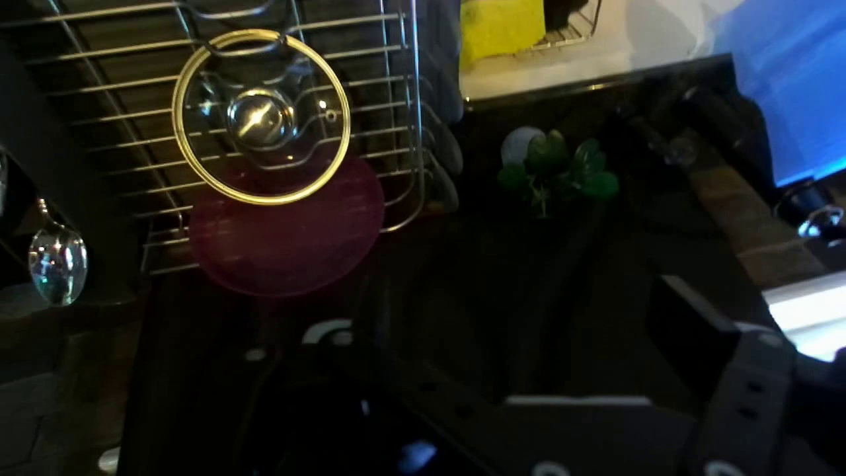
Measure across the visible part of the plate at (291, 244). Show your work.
Physical size ≈ 18.0 cm
Edges: (195, 259), (384, 209)
Size in the image = √((384 - 195)² + (259 - 209)²) = 196 px
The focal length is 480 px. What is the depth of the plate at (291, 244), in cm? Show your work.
Distance from the camera = focal length · physical size / size in the image = 480 · 18.0 / 196 = 44.1 cm
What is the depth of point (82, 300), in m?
0.435
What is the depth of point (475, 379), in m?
0.472
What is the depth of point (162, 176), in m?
0.508
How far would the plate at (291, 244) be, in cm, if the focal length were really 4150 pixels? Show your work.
Distance from the camera = focal length · physical size / size in the image = 4150 · 18.0 / 196 = 381.1 cm
